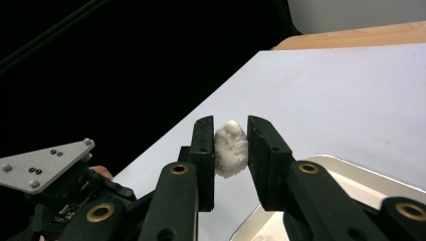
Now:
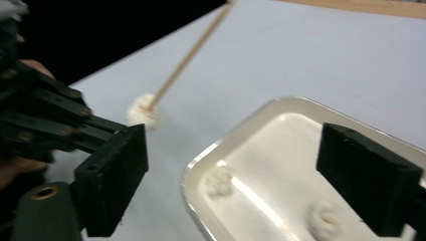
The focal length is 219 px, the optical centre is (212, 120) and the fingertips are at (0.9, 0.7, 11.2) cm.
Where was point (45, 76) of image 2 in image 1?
[107, 180]
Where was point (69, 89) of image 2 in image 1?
[125, 188]
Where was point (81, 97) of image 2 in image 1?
[133, 194]
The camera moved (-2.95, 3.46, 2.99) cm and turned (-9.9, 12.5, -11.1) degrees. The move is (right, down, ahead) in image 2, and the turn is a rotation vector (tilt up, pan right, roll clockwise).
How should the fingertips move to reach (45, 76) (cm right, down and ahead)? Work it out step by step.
Same point in image 1: (107, 180)
Lens distortion: small
Corrected for the turn = (107, 180) rotated by (9.9, -12.5, 11.1) degrees = (37, 118)
Disparity in y = 118 − 76 = 42 px
Pixels from centre = 118 − 120 = -2 px
Depth = (focal length × move down − pixels from centre × move ahead) / disparity = (219 × 3.46 − (-2) × 2.99) / 42 = (757.74 − (-5.98)) / 42 = 763.72 / 42 = 18.2 cm
Right of the camera = (x − centre x) × depth / focal length = (45 − 212) × 18.2 / 219 = -13.9 cm
Down from the camera = (y − centre y) × depth / focal length = (76 − 120) × 18.2 / 219 = -3.7 cm
From the fingertips = (right, down, depth) − fingertips = (-13.9, -3.7, 18.2) − (0.9, 0.7, 11.2) = (-14.8, -4.4, 7.0) cm
Between the fingers? no
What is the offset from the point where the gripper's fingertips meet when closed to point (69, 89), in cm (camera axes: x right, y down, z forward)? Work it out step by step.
Same point in image 1: (125, 188)
Lens distortion: small
Corrected for the turn = (125, 188) rotated by (9.9, -12.5, 11.1) degrees = (58, 130)
Disparity in y = 130 − 89 = 41 px
Pixels from centre = 130 − 120 = 10 px
Depth = (focal length × move down − pixels from centre × move ahead) / disparity = (219 × 3.46 − 10 × 2.99) / 41 = (757.74 − 29.9) / 41 = 727.84 / 41 = 17.8 cm
Right of the camera = (x − centre x) × depth / focal length = (69 − 212) × 17.8 / 219 = -11.6 cm
Down from the camera = (y − centre y) × depth / focal length = (89 − 120) × 17.8 / 219 = -2.5 cm
From the fingertips = (right, down, depth) − fingertips = (-11.6, -2.5, 17.8) − (0.9, 0.7, 11.2) = (-12.5, -3.2, 6.6) cm
Between the fingers? no
